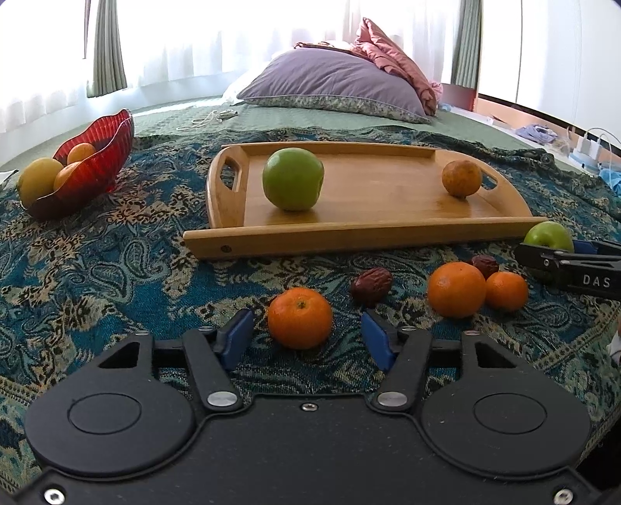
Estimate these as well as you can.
Query: How far does the woven teal paisley throw at (97, 264) lie from the point of view of this shot?
Options: 2.4 inches | 14.8 inches | 4.4 inches | 8.1 inches
Result: 8.1 inches
Query: How far does the bamboo tray at (369, 237) lie from the point of view of this shot?
Options: 28.2 inches | 8.7 inches | 15.7 inches
Result: 8.7 inches
Query: How far does the dimpled mandarin at (299, 317) lie from the point of view of this shot?
Options: 5.7 inches | 2.6 inches | 1.7 inches | 3.8 inches
Result: 5.7 inches
Query: How far does the wrinkled dark date at (371, 285) lie from the point of view of this shot?
Options: 4.9 inches | 9.6 inches | 6.9 inches
Result: 6.9 inches
Query: How far does the mauve pillow at (337, 81) lie from the point of view of this shot?
Options: 18.0 inches | 34.4 inches
Result: 34.4 inches
Query: How far does the spot at pixel (401, 200) lie from the point of view of this shot?
Options: 19.0 inches | 11.8 inches
Result: 11.8 inches
